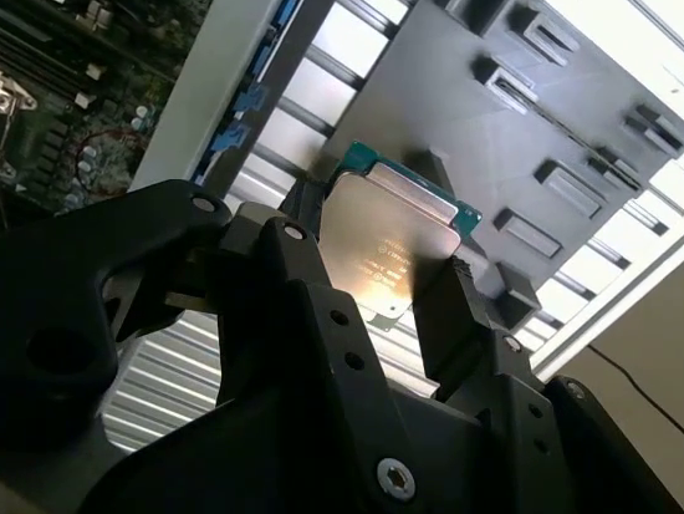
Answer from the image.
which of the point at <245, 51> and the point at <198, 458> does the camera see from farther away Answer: Probably the point at <245, 51>.
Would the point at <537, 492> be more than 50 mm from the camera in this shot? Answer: yep
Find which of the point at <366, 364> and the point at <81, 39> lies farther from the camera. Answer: The farther one is the point at <81, 39>.
